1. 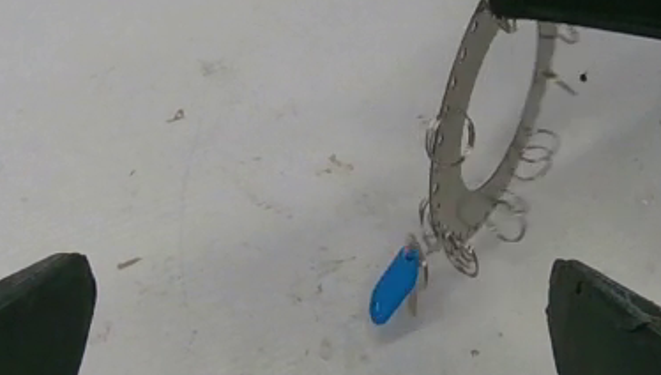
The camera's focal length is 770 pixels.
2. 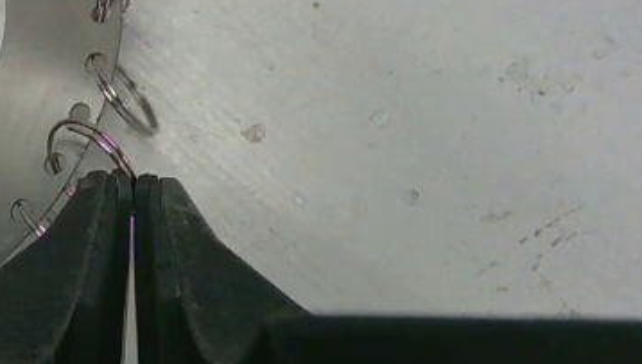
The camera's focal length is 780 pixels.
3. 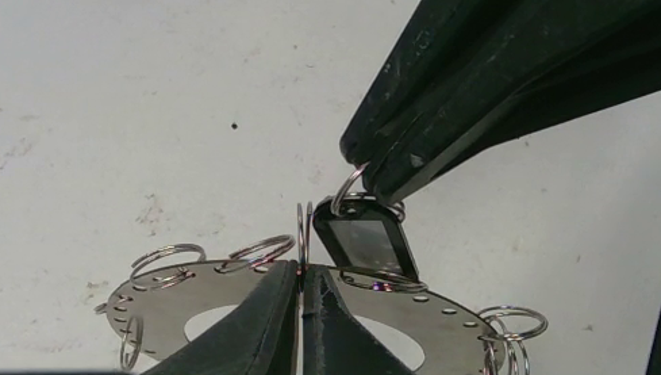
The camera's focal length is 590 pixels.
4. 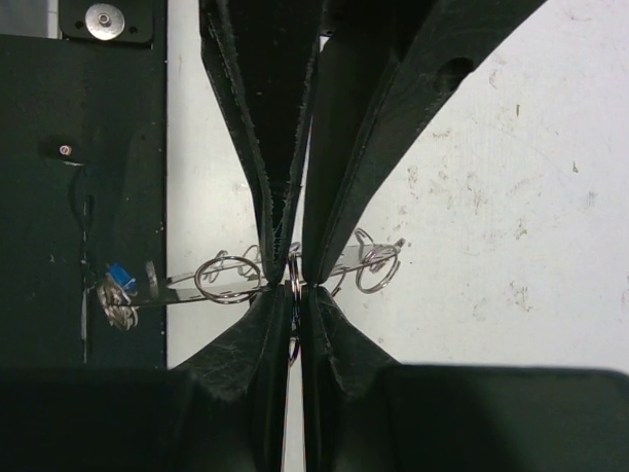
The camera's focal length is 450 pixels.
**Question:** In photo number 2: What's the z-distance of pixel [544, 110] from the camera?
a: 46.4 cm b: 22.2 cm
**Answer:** b: 22.2 cm

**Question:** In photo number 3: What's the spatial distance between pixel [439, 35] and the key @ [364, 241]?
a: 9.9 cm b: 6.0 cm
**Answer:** b: 6.0 cm

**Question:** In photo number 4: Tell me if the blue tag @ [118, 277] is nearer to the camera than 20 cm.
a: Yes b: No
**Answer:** b: No

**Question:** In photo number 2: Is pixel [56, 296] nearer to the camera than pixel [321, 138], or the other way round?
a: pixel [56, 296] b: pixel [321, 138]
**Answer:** a: pixel [56, 296]

